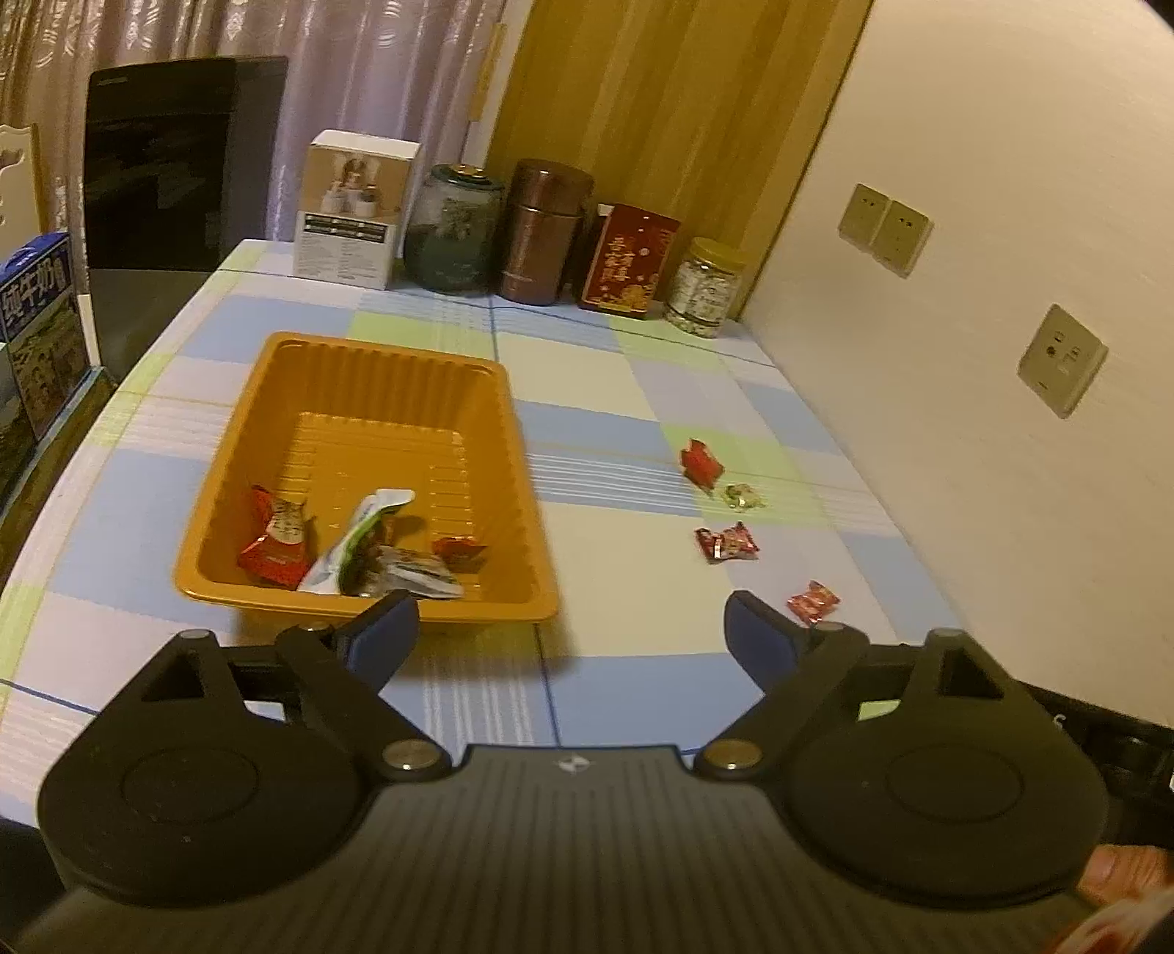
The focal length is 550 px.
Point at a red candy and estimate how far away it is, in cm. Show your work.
Position in the image: (703, 468)
Endpoints: (684, 449), (716, 481)
Apparent size = √((716 − 684)² + (481 − 449)²) = 45 px
Physical size ≈ 4.5 cm
Depth = focal length × physical size ÷ apparent size = 550 × 4.5 ÷ 45 = 55.0 cm
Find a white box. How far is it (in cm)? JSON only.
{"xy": [356, 177], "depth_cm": 56.1}
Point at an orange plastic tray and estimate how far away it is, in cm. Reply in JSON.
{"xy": [332, 419], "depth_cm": 45.3}
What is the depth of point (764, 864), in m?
0.041
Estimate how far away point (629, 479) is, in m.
0.514
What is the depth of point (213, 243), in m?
0.728
